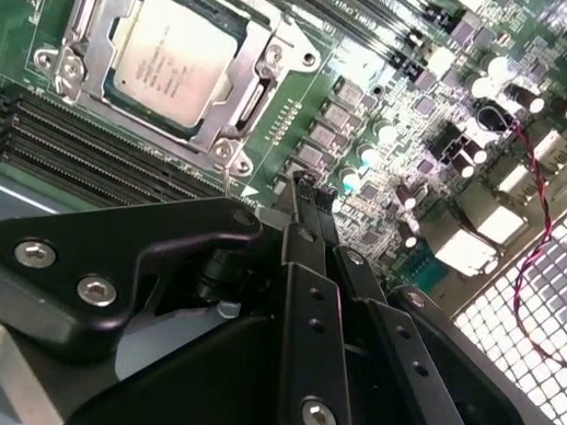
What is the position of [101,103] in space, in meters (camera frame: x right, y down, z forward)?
(-0.079, -0.047, 0.186)

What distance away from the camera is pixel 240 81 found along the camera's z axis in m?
0.177

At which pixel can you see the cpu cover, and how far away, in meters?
[247,80], 0.177 meters

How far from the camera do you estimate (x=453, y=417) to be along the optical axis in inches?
3.00

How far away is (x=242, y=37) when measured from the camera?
17.1cm

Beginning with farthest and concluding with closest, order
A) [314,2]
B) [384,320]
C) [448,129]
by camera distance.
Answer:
[448,129]
[314,2]
[384,320]

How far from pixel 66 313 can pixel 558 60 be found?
203mm

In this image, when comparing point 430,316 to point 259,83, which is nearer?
point 430,316

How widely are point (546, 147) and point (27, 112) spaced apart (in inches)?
8.77

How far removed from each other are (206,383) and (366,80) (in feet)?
0.490

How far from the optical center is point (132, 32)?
166 millimetres

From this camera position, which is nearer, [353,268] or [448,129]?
[353,268]

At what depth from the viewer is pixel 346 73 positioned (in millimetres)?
183

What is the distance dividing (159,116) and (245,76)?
0.141 ft

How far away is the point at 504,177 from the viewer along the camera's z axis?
193mm

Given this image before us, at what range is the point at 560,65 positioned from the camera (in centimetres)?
18.3

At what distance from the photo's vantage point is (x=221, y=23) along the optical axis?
16.9 centimetres

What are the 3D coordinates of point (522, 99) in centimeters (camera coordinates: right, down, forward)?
(10.0, -4.7, 18.5)
